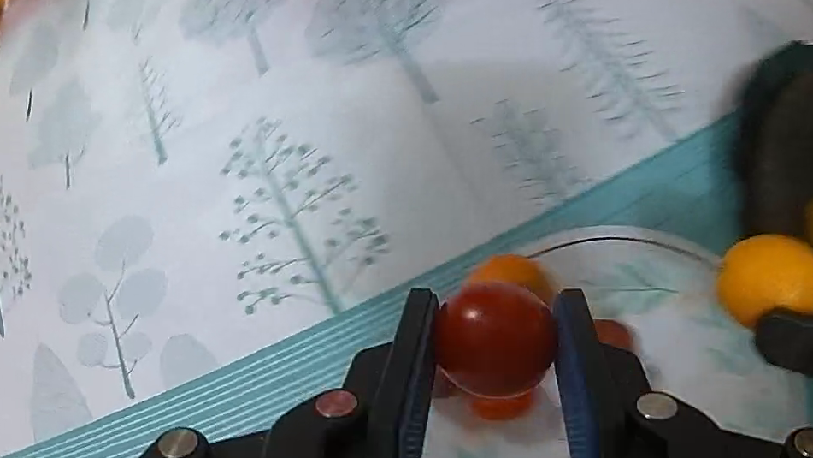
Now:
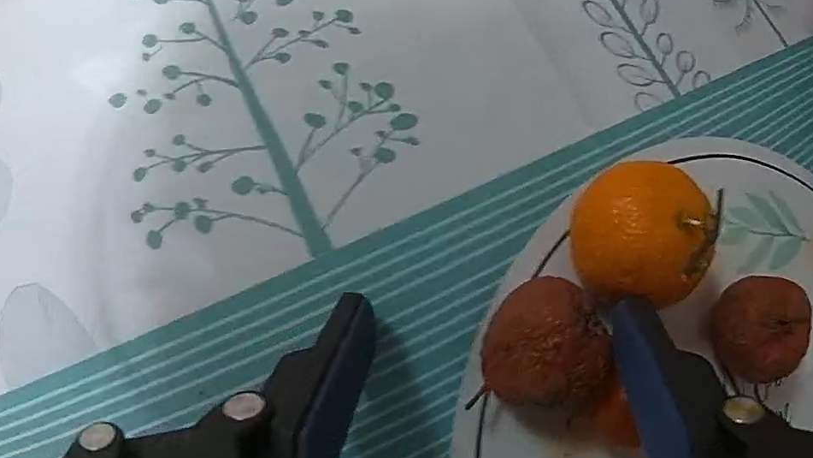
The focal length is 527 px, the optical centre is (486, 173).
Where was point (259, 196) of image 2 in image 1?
[305, 285]
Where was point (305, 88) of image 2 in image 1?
[326, 225]
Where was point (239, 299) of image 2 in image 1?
[295, 338]
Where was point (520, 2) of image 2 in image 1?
[453, 155]
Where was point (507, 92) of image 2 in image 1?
[441, 216]
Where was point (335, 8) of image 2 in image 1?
[342, 174]
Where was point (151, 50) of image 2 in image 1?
[240, 207]
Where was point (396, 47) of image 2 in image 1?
[376, 196]
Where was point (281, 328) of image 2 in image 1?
[316, 352]
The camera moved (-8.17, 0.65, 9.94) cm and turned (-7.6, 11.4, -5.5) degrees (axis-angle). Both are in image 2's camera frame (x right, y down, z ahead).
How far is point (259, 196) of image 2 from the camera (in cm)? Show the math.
Match in image 1: (305, 285)
Lens distortion: too large to triangulate
Estimated depth ≈ 12.8 cm
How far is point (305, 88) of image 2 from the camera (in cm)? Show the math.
Match in image 1: (326, 225)
Lens distortion: too large to triangulate
Estimated depth ≈ 14.1 cm
